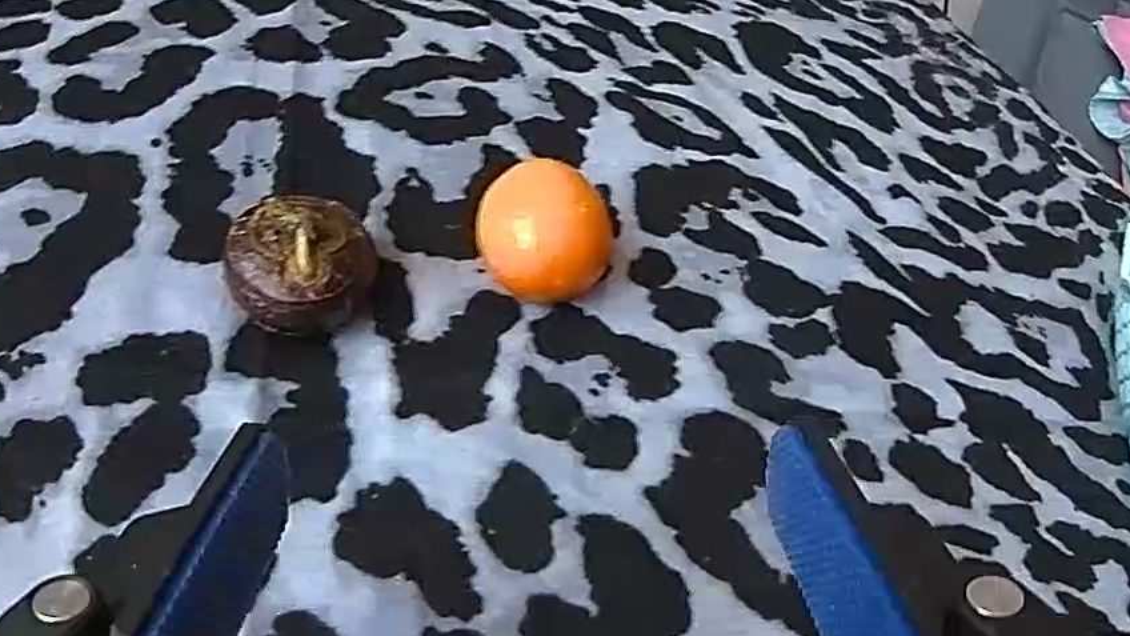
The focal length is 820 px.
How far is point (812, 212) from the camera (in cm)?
28.6
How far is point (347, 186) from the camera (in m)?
0.247
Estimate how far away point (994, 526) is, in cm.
19.5
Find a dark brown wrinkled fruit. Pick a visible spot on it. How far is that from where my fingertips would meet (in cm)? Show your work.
Where the fingertips would meet: pixel (524, 431), depth ~ 13.1 cm
Dark brown wrinkled fruit: pixel (303, 260), depth ~ 19.6 cm
Ahead = object depth - fingertip depth = 19.6 - 13.1 = 6.5 cm
Right of the fingertips ~ -5.4 cm
Down from the fingertips ~ -2.4 cm
Distance = sqrt(ahead**2 + right**2 + down**2) = sqrt(6.5**2 + (-5.4)**2 + (-2.4)**2) = 8.8 cm
